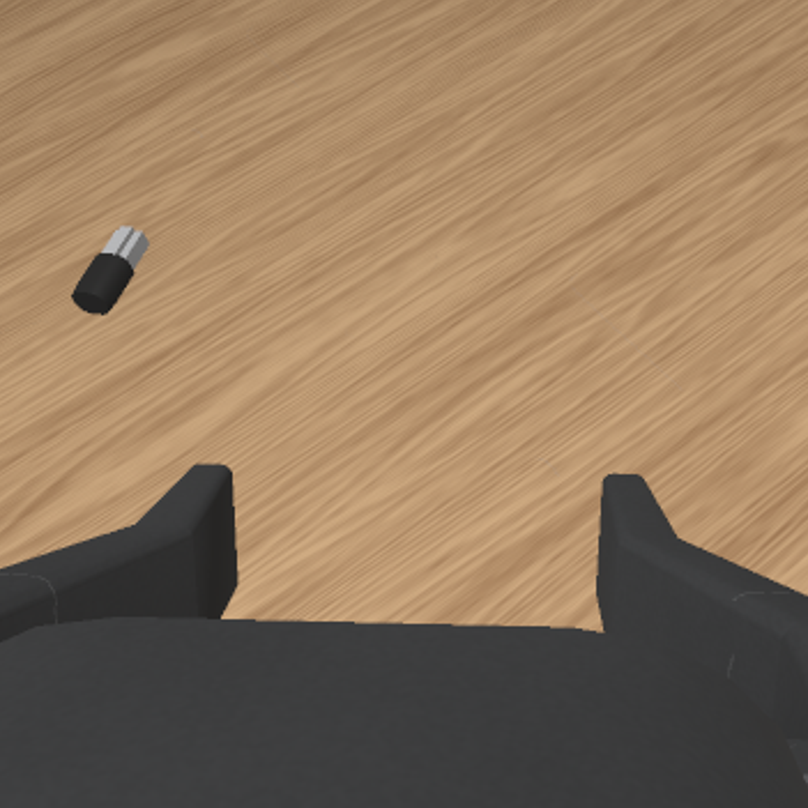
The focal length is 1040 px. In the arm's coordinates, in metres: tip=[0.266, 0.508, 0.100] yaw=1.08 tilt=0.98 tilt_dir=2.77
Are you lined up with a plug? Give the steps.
Plug: at (111, 272)
Spot straight below the gripper: (517, 771)
Offset right in the image ≈ -0.146 m
Offset up in the image ≈ 0.180 m
Image right, in the arm's axes = (cos(yaw), sin(yaw)) = (cos(1.08), sin(1.08)) = (0.471, 0.882)
Image up, in the arm's axes = (-sin(yaw), cos(yaw)) = (-0.882, 0.471)
Move = offset right × image right + offset up × image up = -0.146 × (0.471, 0.882) + 0.180 × (-0.882, 0.471) = (-0.228, -0.044) m
New position = tip + move = (0.266, 0.508) + (-0.228, -0.044) = (0.038, 0.464) m
Distance to move = √((-0.228)² + (-0.044)²) = 0.232 m
Lined up (within 0.02 m)? 0.232 ≥ 0.02, so no
